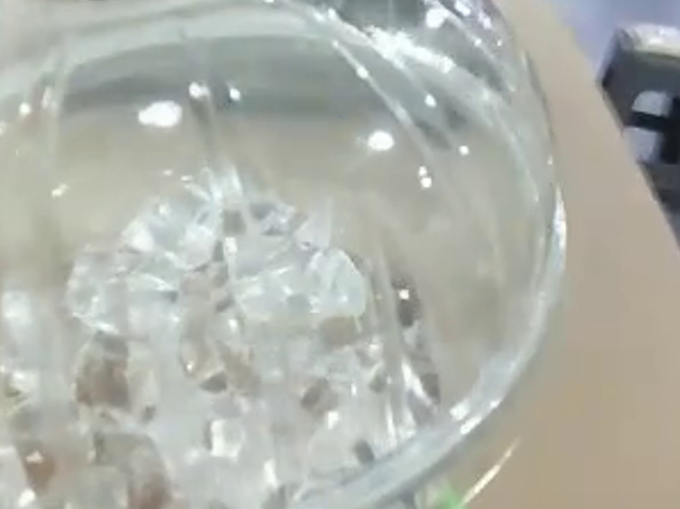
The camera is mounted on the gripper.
Operator: The held cup located at (188, 316) from the spot at pixel (247, 233), distance? Use a full sentence.
Robot: In the real scene, the held cup located at (188, 316) and the spot at pixel (247, 233) are separated by 11mm, point to point.
Operator: What's the straight distance from the spot at pixel (224, 482) over to the spot at pixel (658, 183)? Use a full sentence.
Robot: As the crow flies, the spot at pixel (224, 482) to the spot at pixel (658, 183) is 2340mm.
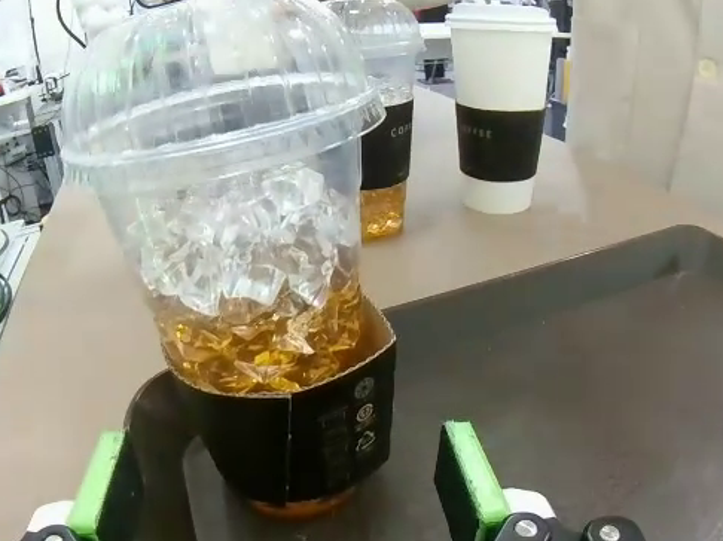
Operator: The spot at pixel (64, 69) from the spot at pixel (149, 143), distance? Use a full sentence.
Robot: In the real scene, the spot at pixel (64, 69) and the spot at pixel (149, 143) are separated by 2702mm, point to point.
Operator: What's the straight distance from the dark-sleeved paper cup located at (500, 103) over to the spot at pixel (377, 449)? Use a full sentence.
Robot: As the crow flies, the dark-sleeved paper cup located at (500, 103) to the spot at pixel (377, 449) is 295mm.
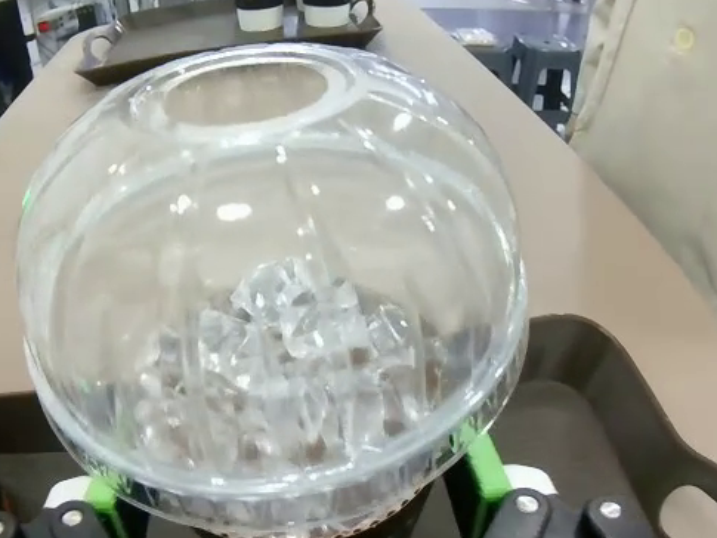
Operator: The dome-lidded iced coffee located at (272, 284) from the spot at pixel (36, 442), distance? Use a full sentence.
Robot: In the real scene, the dome-lidded iced coffee located at (272, 284) and the spot at pixel (36, 442) are separated by 212mm, point to point.
Operator: What's the straight distance from the iced coffee cup located at (272, 314) over to the spot at pixel (463, 34)? Use a full sentence.
Robot: As the crow flies, the iced coffee cup located at (272, 314) to the spot at pixel (463, 34) is 2315mm.
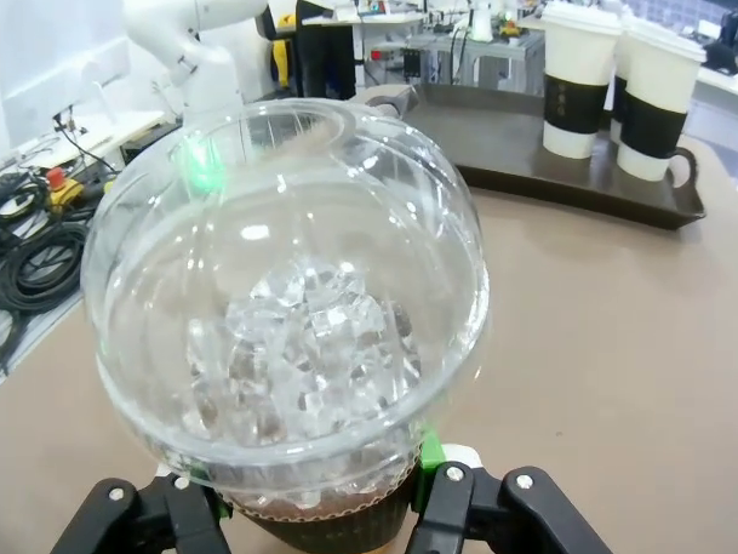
Operator: The spot at pixel (711, 439) from the cup located at (298, 332), distance? Use a full sentence.
Robot: In the real scene, the spot at pixel (711, 439) and the cup located at (298, 332) are separated by 257mm, point to point.
Operator: What's the straight distance from the spot at pixel (665, 441) over to the spot at pixel (533, 110)? Use a full sentence.
Robot: As the crow flies, the spot at pixel (665, 441) to the spot at pixel (533, 110) is 507mm.
